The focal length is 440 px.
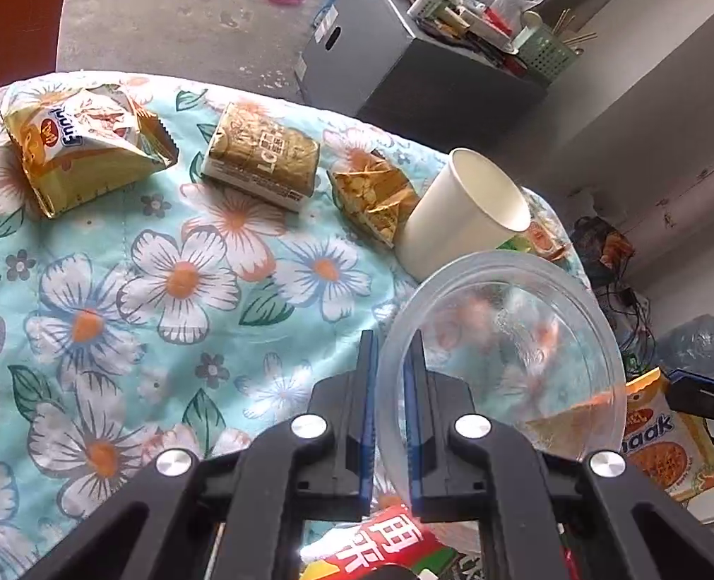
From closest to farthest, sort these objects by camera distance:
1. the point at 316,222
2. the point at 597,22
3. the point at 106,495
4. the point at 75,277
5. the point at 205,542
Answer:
the point at 205,542, the point at 106,495, the point at 75,277, the point at 316,222, the point at 597,22

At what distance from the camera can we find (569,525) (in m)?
0.066

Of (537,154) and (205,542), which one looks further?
(537,154)

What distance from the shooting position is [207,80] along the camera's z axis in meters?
0.984

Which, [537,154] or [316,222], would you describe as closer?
[316,222]

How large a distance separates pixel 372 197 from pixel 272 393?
0.511ft

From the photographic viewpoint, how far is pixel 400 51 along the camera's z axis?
81.0 cm

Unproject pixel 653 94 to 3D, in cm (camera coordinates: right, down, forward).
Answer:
(94.1, -60.0, 103.7)

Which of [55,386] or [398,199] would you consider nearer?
[55,386]

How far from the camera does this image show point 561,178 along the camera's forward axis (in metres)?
1.406

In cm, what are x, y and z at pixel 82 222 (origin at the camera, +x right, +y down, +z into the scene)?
(-15.2, -3.2, 20.3)

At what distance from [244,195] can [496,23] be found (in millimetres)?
1096

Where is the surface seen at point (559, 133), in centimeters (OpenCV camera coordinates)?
(64.6, -48.9, 121.2)

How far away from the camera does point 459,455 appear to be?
0.252ft

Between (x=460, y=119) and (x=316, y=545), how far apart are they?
112.2 centimetres

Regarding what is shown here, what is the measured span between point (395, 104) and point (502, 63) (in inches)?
12.84

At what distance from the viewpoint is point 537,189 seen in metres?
1.431

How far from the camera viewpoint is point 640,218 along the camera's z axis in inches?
54.14

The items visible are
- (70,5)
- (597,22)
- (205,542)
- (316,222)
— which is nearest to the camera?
(205,542)

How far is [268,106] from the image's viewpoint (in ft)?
1.055

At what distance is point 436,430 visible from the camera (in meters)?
0.083

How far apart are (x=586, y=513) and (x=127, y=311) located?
0.209m

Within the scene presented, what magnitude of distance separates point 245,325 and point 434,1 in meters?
0.889
